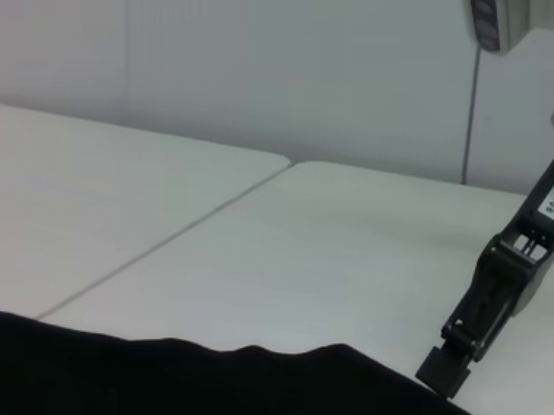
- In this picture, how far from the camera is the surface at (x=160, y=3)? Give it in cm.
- about 94.5 centimeters
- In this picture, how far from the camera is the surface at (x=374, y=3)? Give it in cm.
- about 86.3 centimeters
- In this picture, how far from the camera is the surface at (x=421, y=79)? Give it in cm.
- about 87.0 centimeters
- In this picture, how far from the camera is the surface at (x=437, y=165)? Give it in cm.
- about 89.1 centimeters
